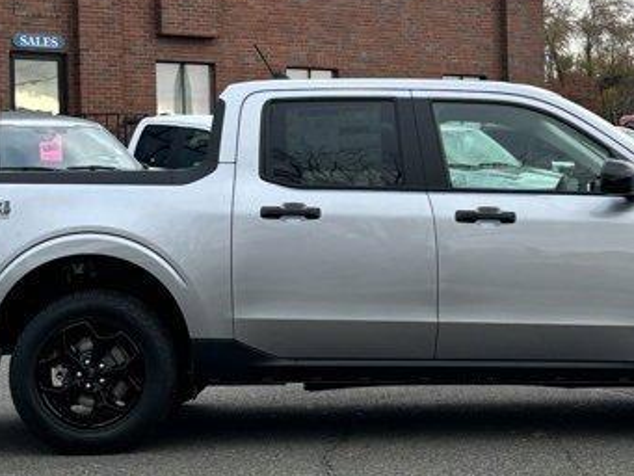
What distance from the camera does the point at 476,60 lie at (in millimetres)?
31234

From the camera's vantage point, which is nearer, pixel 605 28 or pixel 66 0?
pixel 66 0

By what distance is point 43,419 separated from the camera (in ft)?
21.7

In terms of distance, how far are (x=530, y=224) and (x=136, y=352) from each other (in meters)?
2.00

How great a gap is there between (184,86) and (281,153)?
20.9m

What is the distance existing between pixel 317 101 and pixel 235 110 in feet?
1.35

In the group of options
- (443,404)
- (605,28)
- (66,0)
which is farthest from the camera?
(605,28)

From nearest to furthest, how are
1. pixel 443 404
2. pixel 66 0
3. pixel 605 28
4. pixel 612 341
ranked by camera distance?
1. pixel 612 341
2. pixel 443 404
3. pixel 66 0
4. pixel 605 28

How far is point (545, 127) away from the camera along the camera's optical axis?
6.62 metres

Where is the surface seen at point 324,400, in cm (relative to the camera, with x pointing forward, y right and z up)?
(821, 5, -98)

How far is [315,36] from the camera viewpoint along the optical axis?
28.9 metres

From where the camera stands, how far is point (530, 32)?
3180 centimetres

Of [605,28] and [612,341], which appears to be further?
[605,28]

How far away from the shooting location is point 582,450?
6.55 metres

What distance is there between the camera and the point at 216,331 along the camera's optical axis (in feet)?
21.5

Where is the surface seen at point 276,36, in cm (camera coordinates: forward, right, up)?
(2833, -86, 424)

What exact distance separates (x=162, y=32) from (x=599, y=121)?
68.1ft

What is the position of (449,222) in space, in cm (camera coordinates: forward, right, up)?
(645, 63, 8)

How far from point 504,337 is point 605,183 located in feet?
2.87

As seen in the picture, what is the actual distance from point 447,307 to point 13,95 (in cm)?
1943

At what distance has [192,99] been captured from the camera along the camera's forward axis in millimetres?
27412

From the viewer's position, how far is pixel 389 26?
29.8 meters
